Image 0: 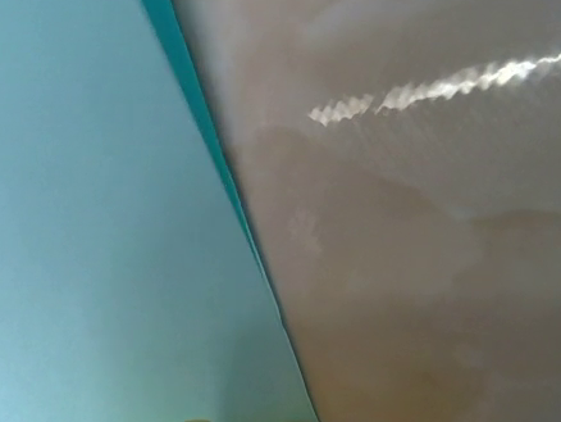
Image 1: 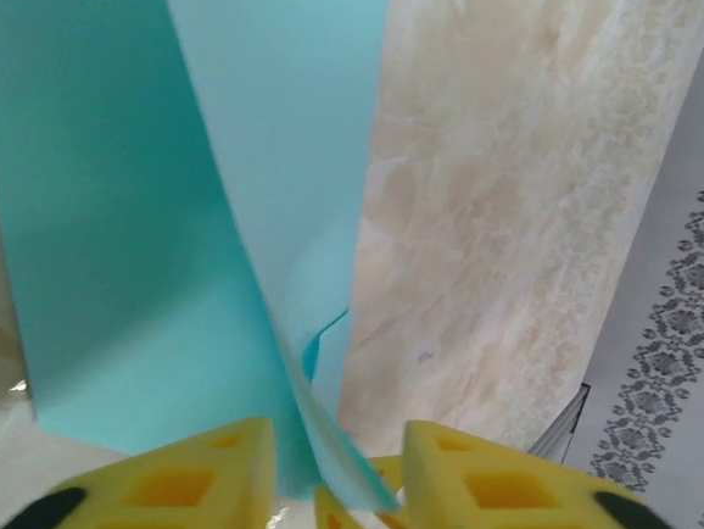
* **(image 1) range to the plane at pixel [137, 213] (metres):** 0.093
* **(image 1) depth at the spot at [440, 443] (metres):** 0.080
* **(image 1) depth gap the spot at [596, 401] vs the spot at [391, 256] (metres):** 0.507
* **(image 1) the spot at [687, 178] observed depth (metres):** 0.557
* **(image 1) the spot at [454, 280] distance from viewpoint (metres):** 0.222
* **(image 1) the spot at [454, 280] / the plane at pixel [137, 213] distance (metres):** 0.158
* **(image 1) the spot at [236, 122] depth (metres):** 0.104
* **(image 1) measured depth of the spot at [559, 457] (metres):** 0.701
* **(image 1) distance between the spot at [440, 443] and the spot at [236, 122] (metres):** 0.076
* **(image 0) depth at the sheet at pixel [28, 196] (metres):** 0.110
